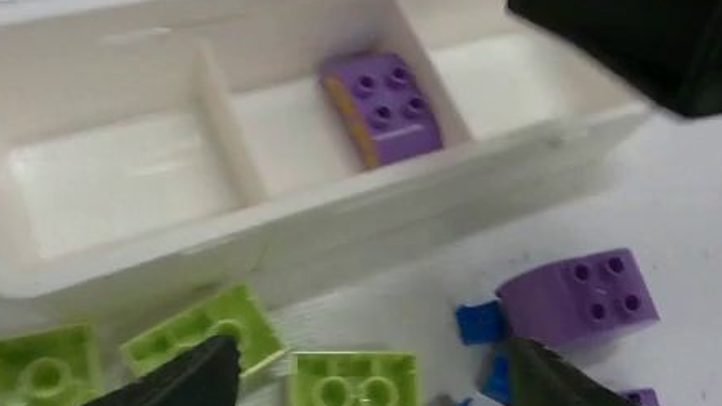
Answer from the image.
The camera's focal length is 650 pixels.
Question: Is the long white plastic tray located at (124, 252) situated within 18 centimetres of the tips of the gripper's fingers, straight-line?
Answer: yep

Question: is the lime-green flat brick located at (354, 393) farther than 4 centimetres from the gripper fingertips, measured straight-line?
Answer: yep

